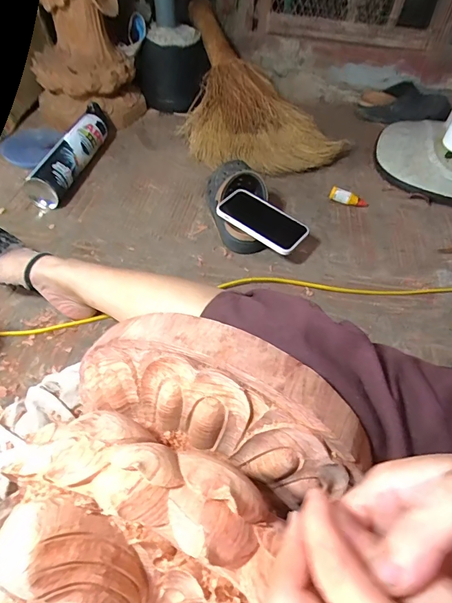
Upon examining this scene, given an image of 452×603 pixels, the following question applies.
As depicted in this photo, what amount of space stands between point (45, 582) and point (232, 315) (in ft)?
0.662

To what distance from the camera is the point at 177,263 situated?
0.659 metres

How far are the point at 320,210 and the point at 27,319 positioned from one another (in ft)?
1.813

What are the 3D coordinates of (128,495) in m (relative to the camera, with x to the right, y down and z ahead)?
(-0.048, 0.096, 0.191)

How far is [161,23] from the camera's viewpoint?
36.18 inches

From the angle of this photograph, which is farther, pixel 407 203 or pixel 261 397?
pixel 407 203

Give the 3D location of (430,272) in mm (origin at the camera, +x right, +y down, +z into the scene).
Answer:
(349, -50, 663)

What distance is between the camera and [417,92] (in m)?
0.971

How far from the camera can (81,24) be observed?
2.777 ft

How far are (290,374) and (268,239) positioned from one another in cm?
40.6

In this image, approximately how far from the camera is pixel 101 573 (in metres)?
0.192

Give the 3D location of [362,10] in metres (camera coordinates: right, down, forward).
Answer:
(0.317, -0.672, 0.903)

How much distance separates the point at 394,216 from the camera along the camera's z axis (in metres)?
0.756

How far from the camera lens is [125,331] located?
0.907 feet

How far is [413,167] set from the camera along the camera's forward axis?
79.0 centimetres

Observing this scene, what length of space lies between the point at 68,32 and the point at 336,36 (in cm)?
62.2

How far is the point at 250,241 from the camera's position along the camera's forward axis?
636mm

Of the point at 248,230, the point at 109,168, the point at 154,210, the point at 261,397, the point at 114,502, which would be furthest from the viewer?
the point at 109,168

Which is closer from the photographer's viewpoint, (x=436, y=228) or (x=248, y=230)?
(x=248, y=230)

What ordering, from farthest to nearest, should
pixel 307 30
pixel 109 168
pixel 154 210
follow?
pixel 307 30
pixel 109 168
pixel 154 210

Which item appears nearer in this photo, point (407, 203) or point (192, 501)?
point (192, 501)

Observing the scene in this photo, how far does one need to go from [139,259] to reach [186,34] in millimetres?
609

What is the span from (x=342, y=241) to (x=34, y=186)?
568 millimetres
